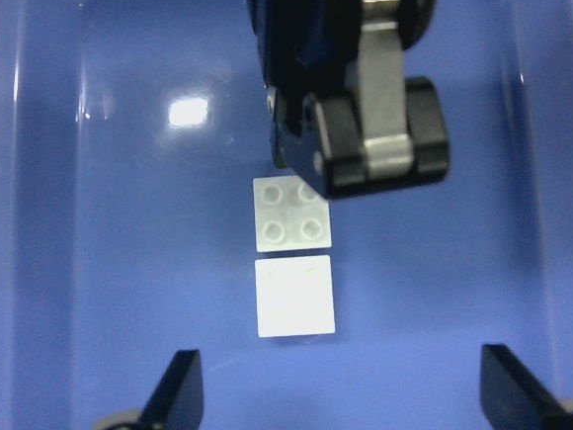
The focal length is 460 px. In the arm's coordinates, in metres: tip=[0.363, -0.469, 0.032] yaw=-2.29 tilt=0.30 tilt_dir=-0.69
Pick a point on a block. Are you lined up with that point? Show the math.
Block: at (294, 287)
Where the gripper would land: (332, 340)
Gap right in the picture ≈ -0.016 m
Gap up in the picture ≈ 0.024 m
Picture right, in the arm's axes = (cos(yaw), sin(yaw)) = (cos(-2.29), sin(-2.29)) = (-0.659, -0.752)
Picture up, in the arm's axes = (-sin(yaw), cos(yaw)) = (0.752, -0.659)
Move = gap right × picture right + gap up × picture up = -0.016 × (-0.659, -0.752) + 0.024 × (0.752, -0.659) = (0.029, -0.004) m
Target = tip + move = (0.363, -0.469) + (0.029, -0.004) = (0.392, -0.473) m
Length of the move = √(0.029² + (-0.004)²) = 0.029 m
Lined up (within 0.02 m)? 0.029 ≥ 0.02, so no
